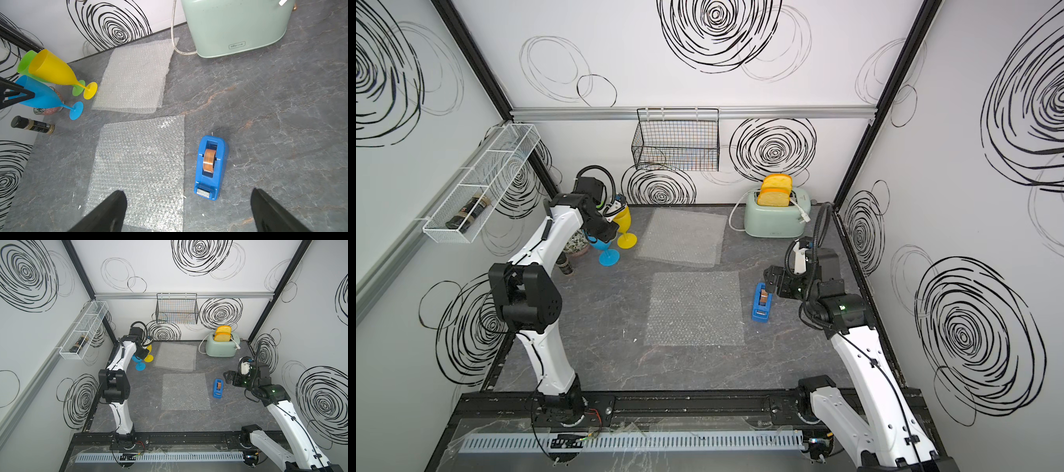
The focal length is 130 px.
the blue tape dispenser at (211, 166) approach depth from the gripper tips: 13.1 centimetres
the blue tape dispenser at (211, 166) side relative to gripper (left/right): Right
